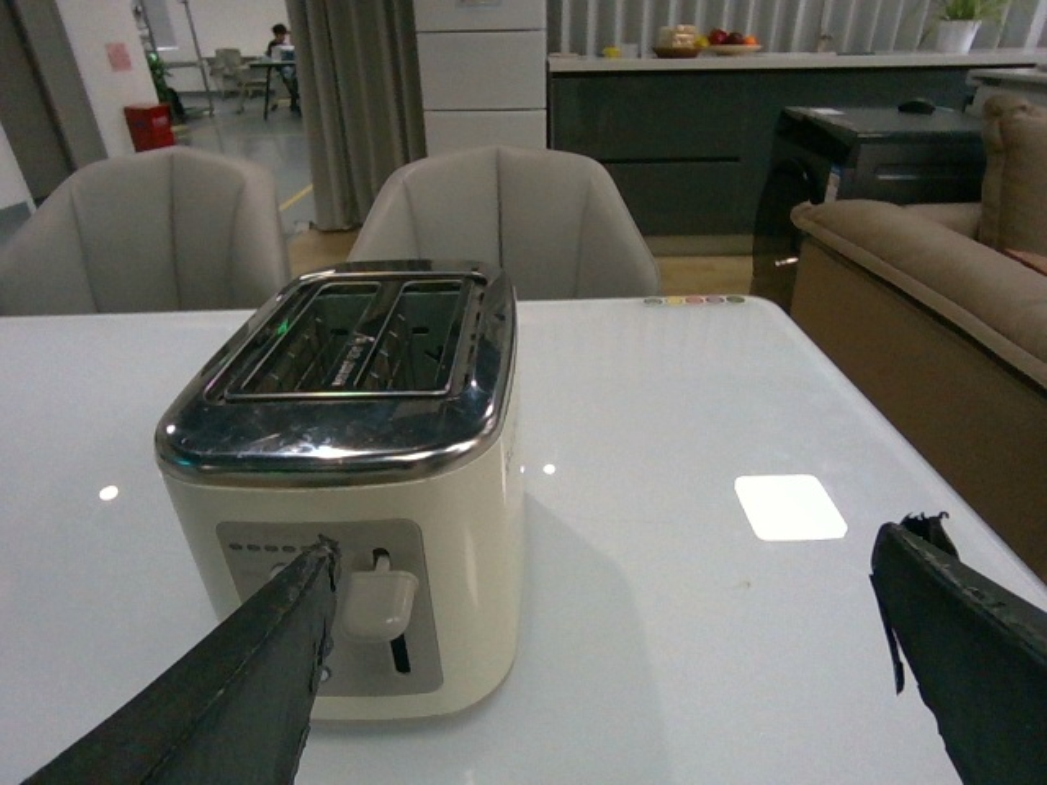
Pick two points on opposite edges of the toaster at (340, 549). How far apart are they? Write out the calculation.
Actual size ≈ 27.2 cm
Edges: (331, 269), (347, 722)
Apparent size = √((347 - 331)² + (722 - 269)²) = 453 px
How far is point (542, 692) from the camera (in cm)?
37.2
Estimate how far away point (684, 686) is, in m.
0.38
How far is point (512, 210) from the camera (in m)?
1.03
